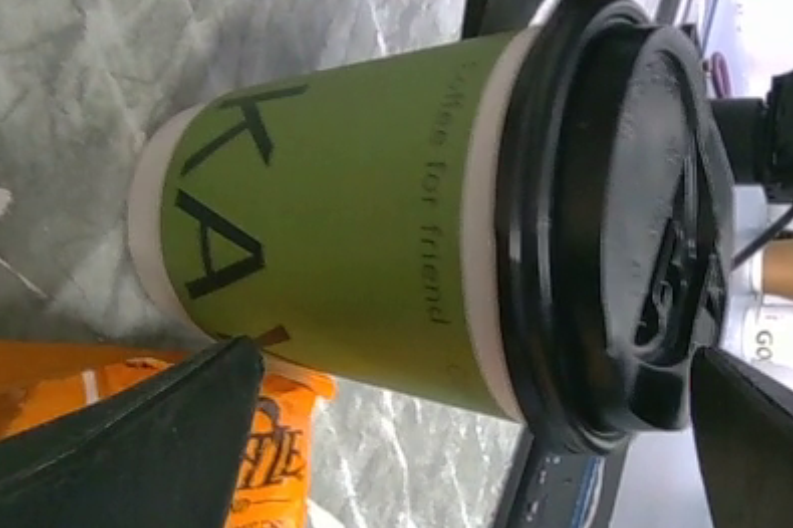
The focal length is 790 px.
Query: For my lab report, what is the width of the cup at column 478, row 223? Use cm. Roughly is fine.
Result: 7 centimeters.
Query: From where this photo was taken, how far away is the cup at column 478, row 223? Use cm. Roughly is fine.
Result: 13 centimeters.
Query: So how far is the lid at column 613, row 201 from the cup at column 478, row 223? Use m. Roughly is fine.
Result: 0.02 meters.
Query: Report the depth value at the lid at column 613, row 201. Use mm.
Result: 126 millimeters.
